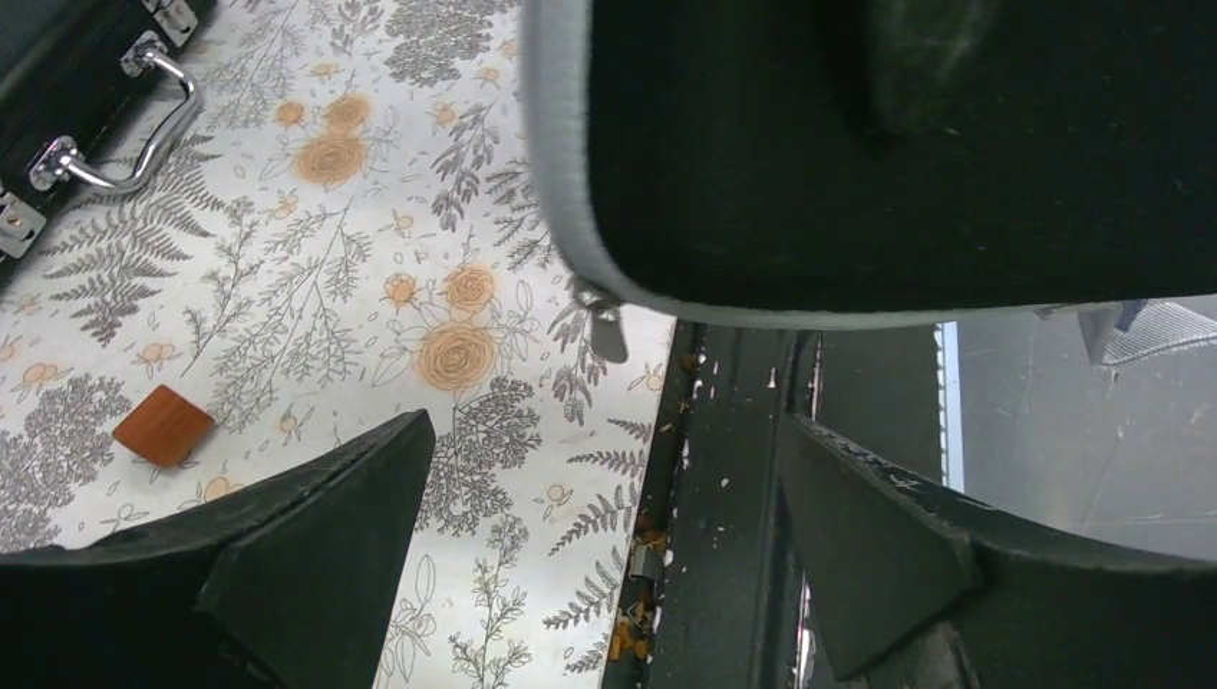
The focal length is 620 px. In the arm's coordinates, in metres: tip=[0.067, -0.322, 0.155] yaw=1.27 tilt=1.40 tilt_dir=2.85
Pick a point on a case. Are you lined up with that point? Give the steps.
Case: pixel (91, 50)
Spot straight below the gripper: (602, 428)
Error right in the image ≈ -0.313 m
Error up in the image ≈ 0.280 m
Image right, in the arm's axes = (cos(yaw), sin(yaw)) = (cos(1.27), sin(1.27)) = (0.296, 0.955)
Image up, in the arm's axes = (-sin(yaw), cos(yaw)) = (-0.955, 0.296)
Move = error right × image right + error up × image up = -0.313 × (0.296, 0.955) + 0.280 × (-0.955, 0.296) = (-0.360, -0.216) m
Target = tip + move = (0.067, -0.322) + (-0.360, -0.216) = (-0.293, -0.538) m
Distance to move = √((-0.360)² + (-0.216)²) = 0.420 m
Lined up (within 0.02 m)? 0.420 ≥ 0.02, so no
